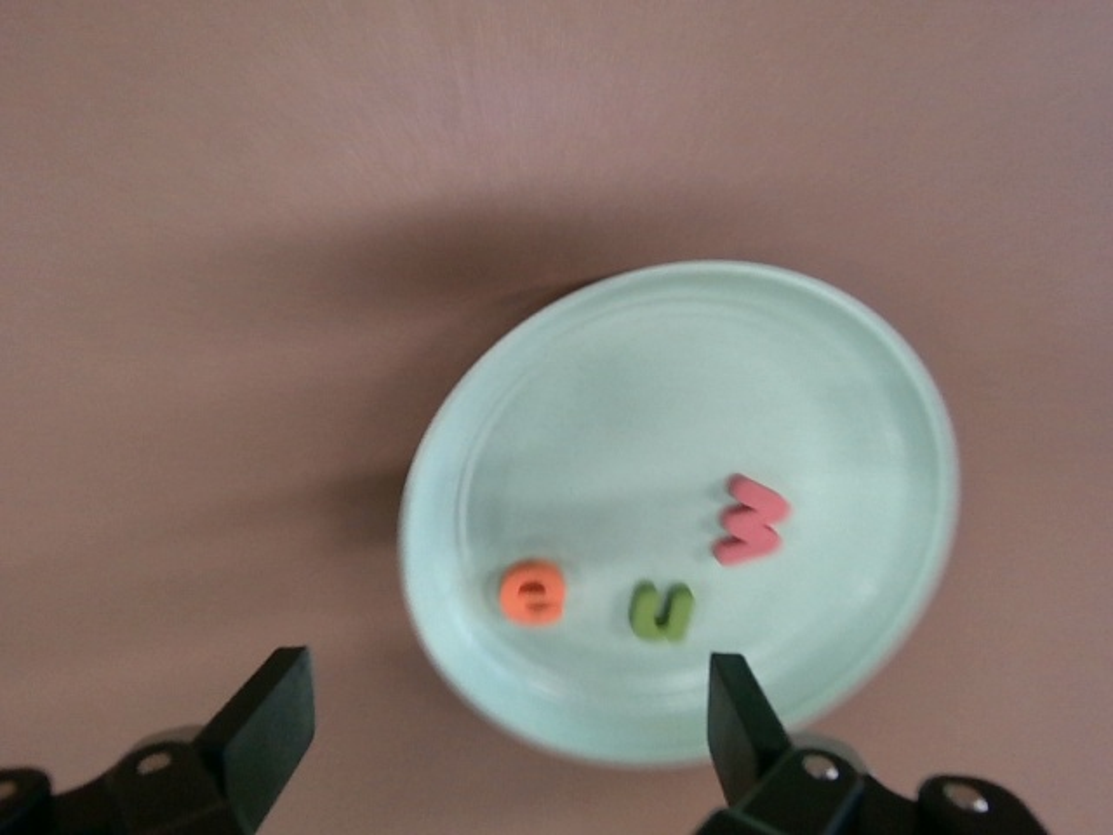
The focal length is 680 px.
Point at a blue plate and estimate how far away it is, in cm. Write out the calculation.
Location: (585, 451)
Opposite edges: (410, 604), (946, 416)
Apparent size = sqrt((946 - 410)^2 + (604 - 416)^2) = 568 px
True size: about 19.9 cm
Distance = focal length * true size / apparent size = 680 * 19.9 / 568 = 23.8 cm
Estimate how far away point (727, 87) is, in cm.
21.4
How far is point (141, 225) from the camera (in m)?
0.211
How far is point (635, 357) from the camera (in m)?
0.235
